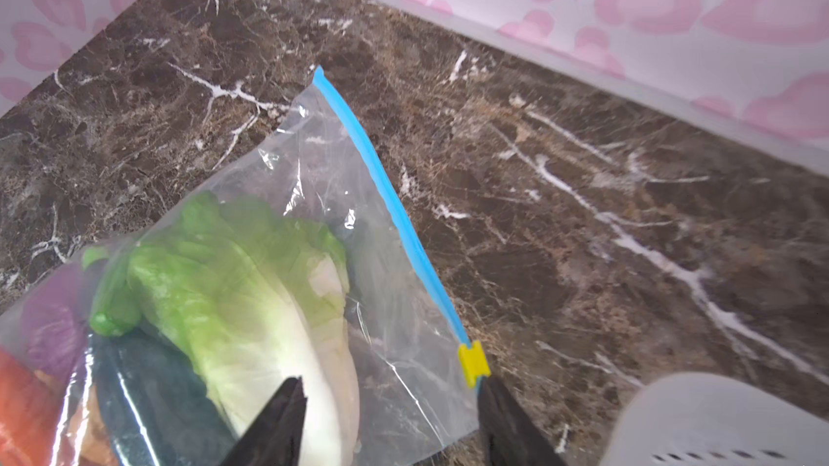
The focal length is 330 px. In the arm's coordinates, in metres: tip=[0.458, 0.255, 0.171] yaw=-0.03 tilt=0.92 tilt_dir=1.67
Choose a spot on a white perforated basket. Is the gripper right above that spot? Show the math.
White perforated basket: at (683, 419)
Where the gripper would land: (421, 382)
Offset right in the picture ≈ 0.107 m
Offset up in the picture ≈ -0.011 m
Picture right, in the arm's axes = (cos(yaw), sin(yaw)) = (cos(-0.03), sin(-0.03)) = (1.000, -0.030)
Picture up, in the arm's axes = (-sin(yaw), cos(yaw)) = (0.030, 1.000)
Move = offset right * picture right + offset up * picture up = 0.107 * (1.000, -0.030) + (-0.011) * (0.030, 1.000) = (0.107, -0.014) m
Target = tip + move = (0.458, 0.255) + (0.107, -0.014) = (0.565, 0.241) m
Distance to move = sqrt(0.107^2 + (-0.014)^2) = 0.108 m
Lined up (within 0.02 m)? 0.108 >= 0.02, so no
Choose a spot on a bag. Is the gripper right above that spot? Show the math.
Bag: at (118, 380)
Where the gripper would land: (421, 382)
Offset right in the picture ≈ -0.144 m
Offset up in the picture ≈ 0.003 m
Picture right, in the arm's axes = (cos(yaw), sin(yaw)) = (cos(-0.03), sin(-0.03)) = (1.000, -0.030)
Picture up, in the arm's axes = (-sin(yaw), cos(yaw)) = (0.030, 1.000)
Move = offset right * picture right + offset up * picture up = -0.144 * (1.000, -0.030) + 0.003 * (0.030, 1.000) = (-0.144, 0.007) m
Target = tip + move = (0.458, 0.255) + (-0.144, 0.007) = (0.314, 0.262) m
Distance to move = sqrt((-0.144)^2 + 0.007^2) = 0.144 m
Lined up (within 0.02 m)? 0.144 >= 0.02, so no
